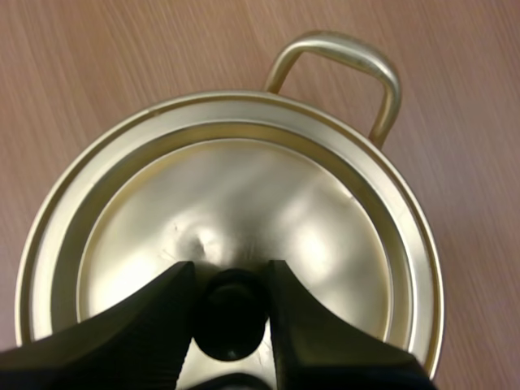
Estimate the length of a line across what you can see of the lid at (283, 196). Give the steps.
Actual size: about 13.9 cm
Opposite edges: (60, 179), (419, 207)
Size in pixels = sqrt((419 - 60)^2 + (207 - 179)^2) = 360 px
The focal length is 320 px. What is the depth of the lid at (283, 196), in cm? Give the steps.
Distance from the camera = focal length * actual size / size in pixels = 320 * 13.9 / 360 = 12.4 cm
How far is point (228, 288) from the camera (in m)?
0.109
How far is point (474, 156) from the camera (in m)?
0.186
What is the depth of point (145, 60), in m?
0.188
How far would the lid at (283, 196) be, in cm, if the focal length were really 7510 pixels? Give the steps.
Distance from the camera = focal length * actual size / size in pixels = 7510 * 13.9 / 360 = 290.0 cm
